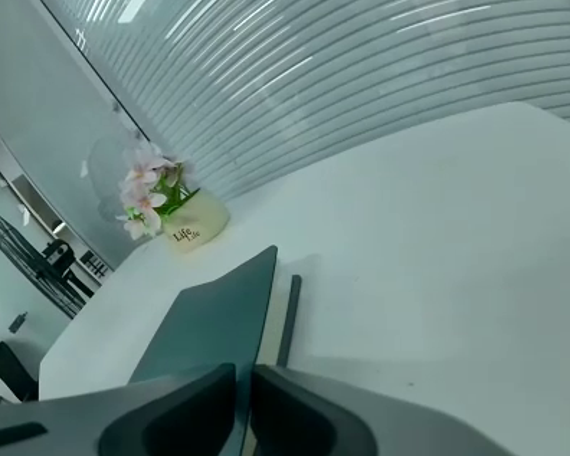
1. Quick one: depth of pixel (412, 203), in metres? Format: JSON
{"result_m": 0.198}
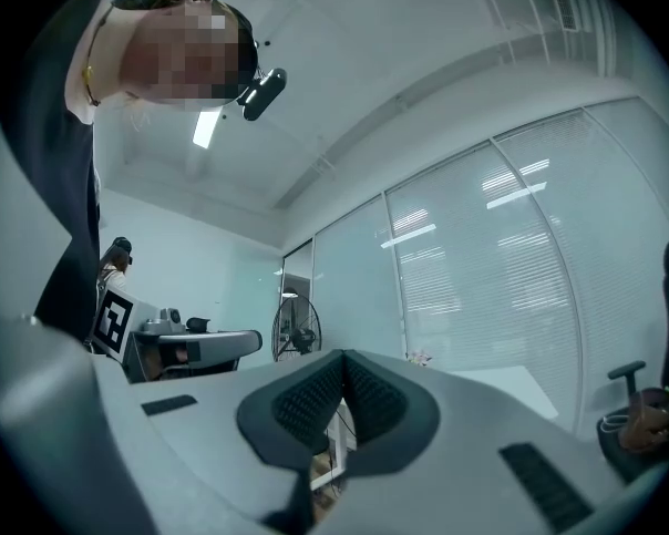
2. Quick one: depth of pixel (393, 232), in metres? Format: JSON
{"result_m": 1.360}
